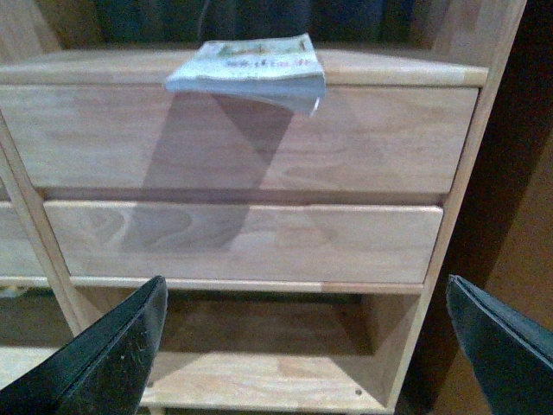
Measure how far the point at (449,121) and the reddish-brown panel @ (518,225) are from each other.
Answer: Approximately 9.7 inches
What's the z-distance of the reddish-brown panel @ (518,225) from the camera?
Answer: Approximately 20.5 inches
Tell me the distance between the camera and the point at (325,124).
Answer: Approximately 15.8 inches
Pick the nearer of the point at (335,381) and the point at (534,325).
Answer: The point at (534,325)
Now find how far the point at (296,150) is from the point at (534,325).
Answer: Approximately 13.9 inches
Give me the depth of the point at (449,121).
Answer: Approximately 15.5 inches
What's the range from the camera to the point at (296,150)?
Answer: Approximately 16.4 inches
